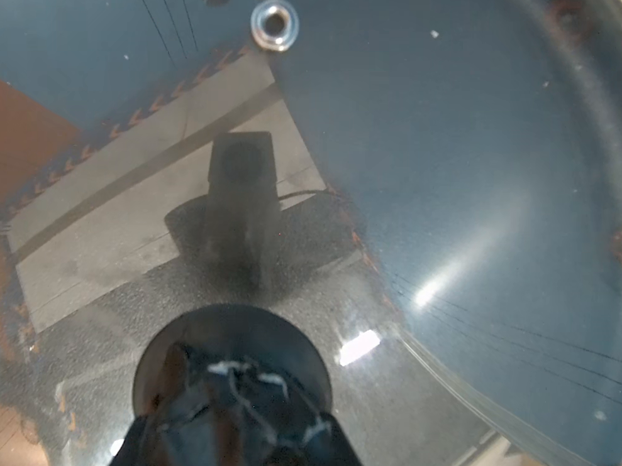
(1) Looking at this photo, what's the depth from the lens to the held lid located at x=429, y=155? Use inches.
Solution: 5.0 in.
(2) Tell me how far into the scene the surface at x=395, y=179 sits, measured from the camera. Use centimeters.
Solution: 12.8 cm.
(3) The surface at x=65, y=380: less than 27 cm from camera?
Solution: Yes.
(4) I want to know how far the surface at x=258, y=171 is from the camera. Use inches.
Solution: 4.8 in.
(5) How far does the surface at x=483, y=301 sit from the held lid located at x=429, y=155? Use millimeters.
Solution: 46 mm.
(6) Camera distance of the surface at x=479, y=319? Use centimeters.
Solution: 14.3 cm.
